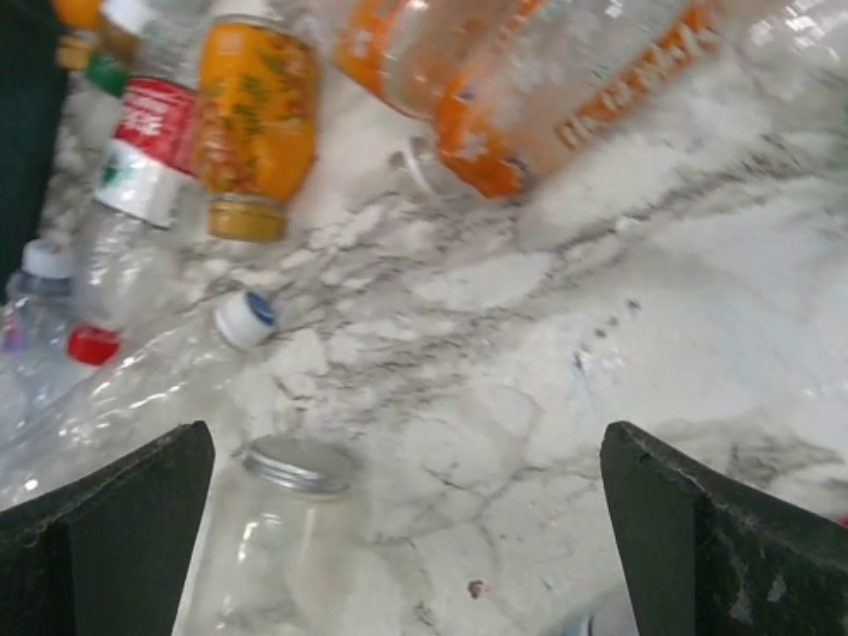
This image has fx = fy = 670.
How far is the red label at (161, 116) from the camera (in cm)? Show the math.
True size ≈ 4.5 cm
Opposite edges: (152, 158), (170, 83)
Size in pixels = √((170 − 152)² + (158 − 83)²) = 77 px
Distance = focal length × true size / size in pixels = 670 × 4.5 / 77 = 39.2 cm
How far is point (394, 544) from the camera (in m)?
0.351
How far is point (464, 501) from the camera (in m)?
0.333
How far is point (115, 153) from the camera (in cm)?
40.4
